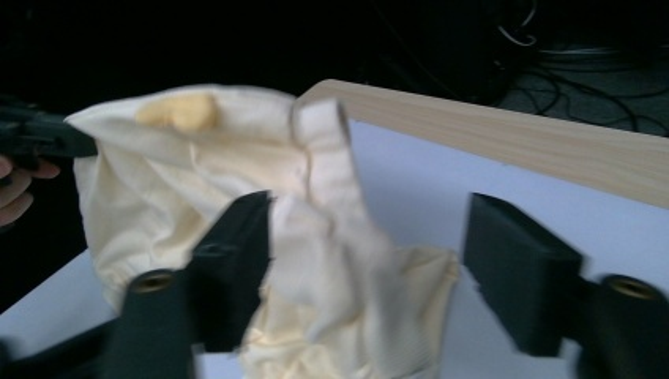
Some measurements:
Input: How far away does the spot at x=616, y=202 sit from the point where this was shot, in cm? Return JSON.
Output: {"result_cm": 25.0}
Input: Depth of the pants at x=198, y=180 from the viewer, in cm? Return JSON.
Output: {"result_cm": 21.6}
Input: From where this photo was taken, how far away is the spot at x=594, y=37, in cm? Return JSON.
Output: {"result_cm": 135.9}
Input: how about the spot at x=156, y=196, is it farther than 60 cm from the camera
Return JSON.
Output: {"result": false}
